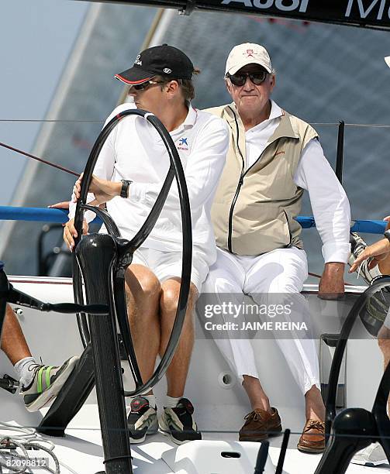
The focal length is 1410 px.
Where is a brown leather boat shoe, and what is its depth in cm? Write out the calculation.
Pixel: (260, 425)
Opposite edges: (239, 435), (279, 417)
Size in the image = sqrt((279 - 239)^2 + (435 - 417)^2) = 44 px
True size ≈ 13.6 cm
Distance from the camera = focal length * true size / size in the image = 1410 * 13.6 / 44 = 435.8 cm
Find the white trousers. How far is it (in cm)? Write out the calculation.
Pixel: (256, 284)
Opposite edges: (246, 256), (302, 393)
Size in the image = sqrt((302 - 246)^2 + (393 - 256)^2) = 148 px
True size ≈ 52.1 cm
Distance from the camera = focal length * true size / size in the image = 1410 * 52.1 / 148 = 496.4 cm
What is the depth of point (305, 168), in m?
5.383
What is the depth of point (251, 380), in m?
4.815
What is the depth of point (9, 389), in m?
4.863
